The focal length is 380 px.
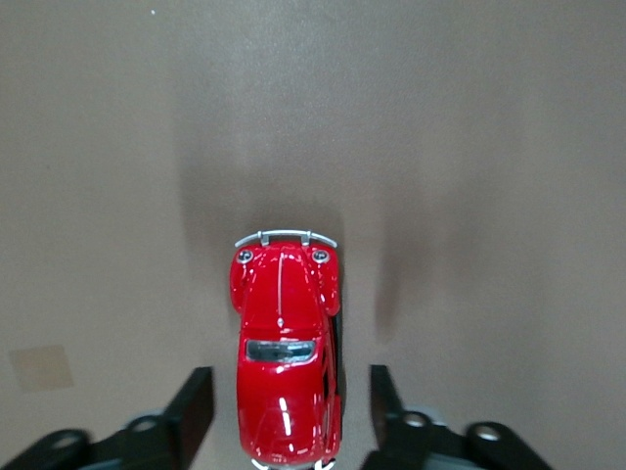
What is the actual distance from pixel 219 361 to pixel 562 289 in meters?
0.159

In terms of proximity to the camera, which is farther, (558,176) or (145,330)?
(145,330)

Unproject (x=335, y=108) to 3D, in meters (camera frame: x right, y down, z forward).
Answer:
(0.008, -0.054, 0.157)

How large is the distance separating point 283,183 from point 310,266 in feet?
0.130

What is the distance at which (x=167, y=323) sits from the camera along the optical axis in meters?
0.178

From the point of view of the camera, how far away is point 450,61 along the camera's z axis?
0.496 feet

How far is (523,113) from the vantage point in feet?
0.502

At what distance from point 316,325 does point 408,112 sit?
94 millimetres

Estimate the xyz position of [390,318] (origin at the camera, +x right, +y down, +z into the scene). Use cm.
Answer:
(3.4, 3.6, 17.1)

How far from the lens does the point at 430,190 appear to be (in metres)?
0.161

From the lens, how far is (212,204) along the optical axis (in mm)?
167

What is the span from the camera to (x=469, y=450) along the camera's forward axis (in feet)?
0.336

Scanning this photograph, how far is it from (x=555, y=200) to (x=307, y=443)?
0.141m

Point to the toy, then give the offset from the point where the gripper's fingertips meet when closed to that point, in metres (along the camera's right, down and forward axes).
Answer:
(284, 333), offset (-0.001, -0.028, -0.025)

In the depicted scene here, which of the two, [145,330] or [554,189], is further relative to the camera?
[145,330]

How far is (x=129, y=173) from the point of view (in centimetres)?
16.7

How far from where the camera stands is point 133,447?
0.331 feet
